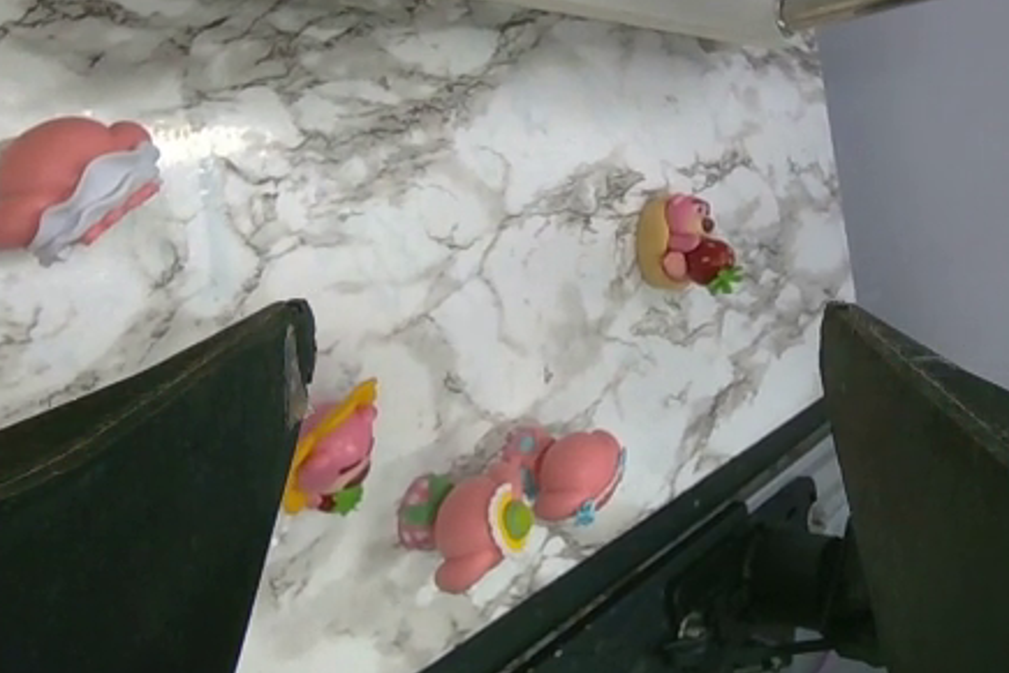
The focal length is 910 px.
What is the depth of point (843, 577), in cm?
57.3
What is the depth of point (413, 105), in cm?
45.0
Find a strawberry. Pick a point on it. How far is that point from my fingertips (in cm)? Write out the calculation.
Where the fingertips would meet: at (562, 322), depth ≈ 14.9 cm
Strawberry: at (711, 260), depth ≈ 56.2 cm
Ahead = object depth - fingertip depth = 56.2 - 14.9 = 41.3 cm
Right of the fingertips ≈ 7.5 cm
Down from the fingertips ≈ 1.4 cm
Distance = sqrt(ahead^2 + right^2 + down^2) = sqrt(41.3^2 + 7.5^2 + 1.4^2) = 42.0 cm
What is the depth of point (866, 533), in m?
0.123
